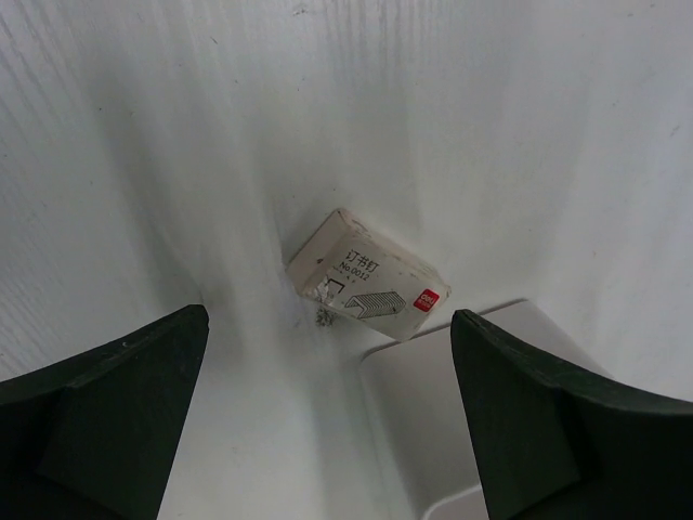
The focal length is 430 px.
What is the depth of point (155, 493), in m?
0.11
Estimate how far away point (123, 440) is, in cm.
9.4
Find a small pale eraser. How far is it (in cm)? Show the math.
Pixel: (352, 270)
Opposite edges: (345, 315), (393, 243)
Size in pixels = √((393 - 345)² + (315 - 243)²) = 87 px
Real size ≈ 3.1 cm
Distance = focal length · real size / size in pixels = 430 · 3.1 / 87 = 15.3 cm
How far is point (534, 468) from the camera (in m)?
0.08
